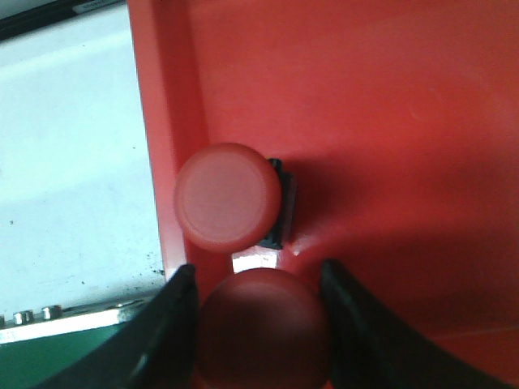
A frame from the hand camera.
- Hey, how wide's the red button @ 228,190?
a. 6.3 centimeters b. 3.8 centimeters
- b. 3.8 centimeters
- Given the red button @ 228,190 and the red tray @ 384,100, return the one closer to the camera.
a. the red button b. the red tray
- a. the red button
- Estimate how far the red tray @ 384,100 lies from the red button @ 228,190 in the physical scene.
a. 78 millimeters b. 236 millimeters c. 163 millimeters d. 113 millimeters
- d. 113 millimeters
